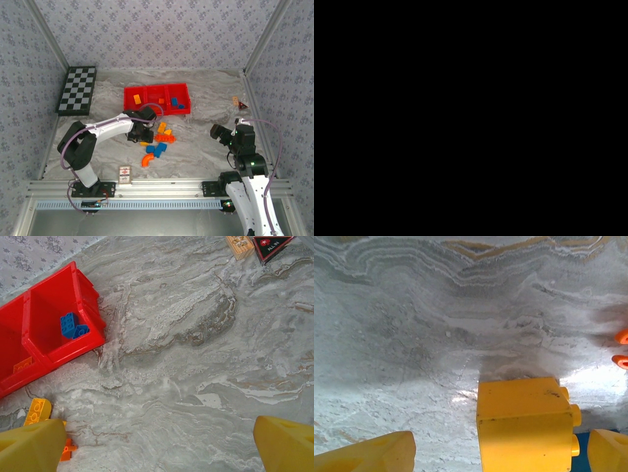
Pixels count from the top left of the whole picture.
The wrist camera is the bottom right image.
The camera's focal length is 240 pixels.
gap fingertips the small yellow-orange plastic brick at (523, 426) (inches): 0.5
